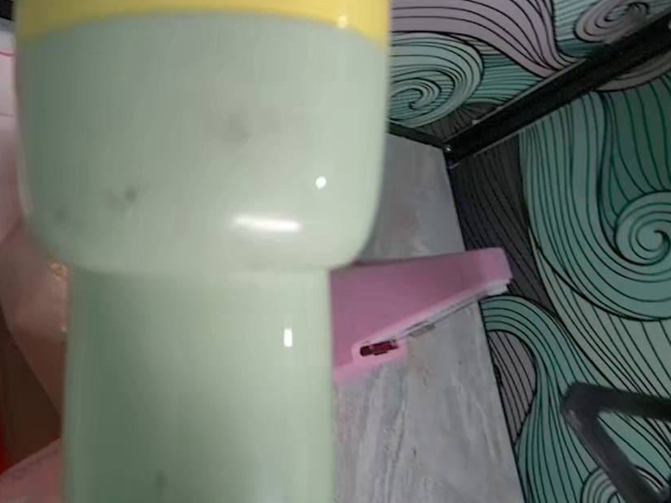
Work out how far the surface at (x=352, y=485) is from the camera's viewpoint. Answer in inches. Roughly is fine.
Maybe 22 in.
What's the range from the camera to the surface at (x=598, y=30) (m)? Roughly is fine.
Around 0.77 m.
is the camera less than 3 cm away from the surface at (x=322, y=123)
no
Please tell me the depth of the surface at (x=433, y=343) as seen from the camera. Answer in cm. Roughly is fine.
Roughly 73 cm from the viewpoint.
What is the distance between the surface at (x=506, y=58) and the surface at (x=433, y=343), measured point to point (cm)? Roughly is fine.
Close to 36 cm.
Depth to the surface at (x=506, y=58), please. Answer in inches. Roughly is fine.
31 in.
